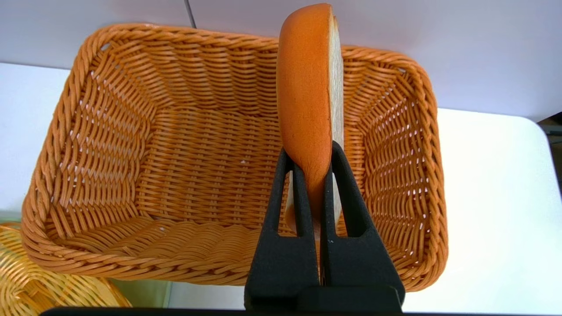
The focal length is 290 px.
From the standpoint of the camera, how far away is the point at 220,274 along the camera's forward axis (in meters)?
0.18

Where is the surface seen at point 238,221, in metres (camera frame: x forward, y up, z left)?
(0.268, -0.056, 0.042)

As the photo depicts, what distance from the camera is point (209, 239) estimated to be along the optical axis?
0.760ft

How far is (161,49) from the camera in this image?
24.8cm

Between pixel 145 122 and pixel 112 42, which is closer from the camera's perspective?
pixel 112 42

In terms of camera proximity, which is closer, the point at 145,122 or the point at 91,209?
the point at 91,209

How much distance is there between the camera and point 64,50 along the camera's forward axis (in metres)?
0.29

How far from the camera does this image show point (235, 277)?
183 millimetres

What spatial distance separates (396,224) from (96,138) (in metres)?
0.26

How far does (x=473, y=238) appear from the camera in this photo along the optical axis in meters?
0.29

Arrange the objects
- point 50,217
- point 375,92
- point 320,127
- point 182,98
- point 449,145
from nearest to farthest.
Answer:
point 320,127
point 50,217
point 375,92
point 182,98
point 449,145

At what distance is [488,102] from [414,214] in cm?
20.1

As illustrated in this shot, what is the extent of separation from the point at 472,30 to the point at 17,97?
1.460 feet

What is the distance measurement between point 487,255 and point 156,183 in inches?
13.32

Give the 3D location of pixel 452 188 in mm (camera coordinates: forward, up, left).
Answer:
(311, -29, -185)

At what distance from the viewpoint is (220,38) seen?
239 millimetres

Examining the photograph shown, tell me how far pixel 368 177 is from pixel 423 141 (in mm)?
72

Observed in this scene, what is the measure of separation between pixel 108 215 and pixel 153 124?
0.333 ft

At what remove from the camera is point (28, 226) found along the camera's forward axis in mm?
185

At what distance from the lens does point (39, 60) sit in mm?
306

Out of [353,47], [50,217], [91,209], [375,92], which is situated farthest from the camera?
[375,92]

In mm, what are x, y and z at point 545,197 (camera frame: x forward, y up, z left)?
(315, -39, -292)

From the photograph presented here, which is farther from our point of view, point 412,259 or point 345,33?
point 345,33
